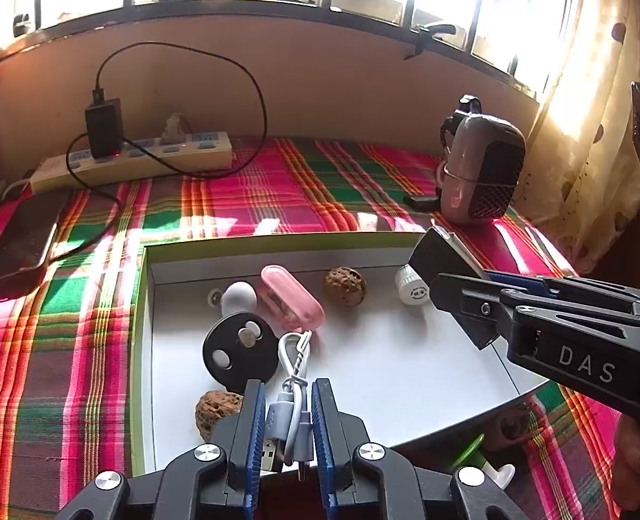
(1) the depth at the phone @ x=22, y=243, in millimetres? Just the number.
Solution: 200
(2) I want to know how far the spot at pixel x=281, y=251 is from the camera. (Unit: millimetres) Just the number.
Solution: 222
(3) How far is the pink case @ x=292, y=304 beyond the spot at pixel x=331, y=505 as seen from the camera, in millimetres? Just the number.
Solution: 126
